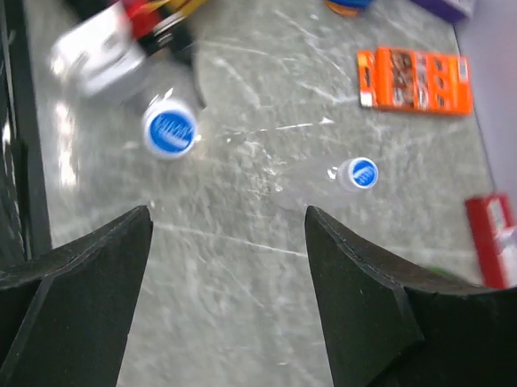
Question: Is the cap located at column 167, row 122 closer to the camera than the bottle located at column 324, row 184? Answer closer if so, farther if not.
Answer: closer

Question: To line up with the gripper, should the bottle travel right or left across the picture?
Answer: left

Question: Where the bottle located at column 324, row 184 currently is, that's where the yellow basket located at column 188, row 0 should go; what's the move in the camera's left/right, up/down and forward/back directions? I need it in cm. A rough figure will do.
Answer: 20 centimeters right, 24 centimeters down and 9 centimeters forward

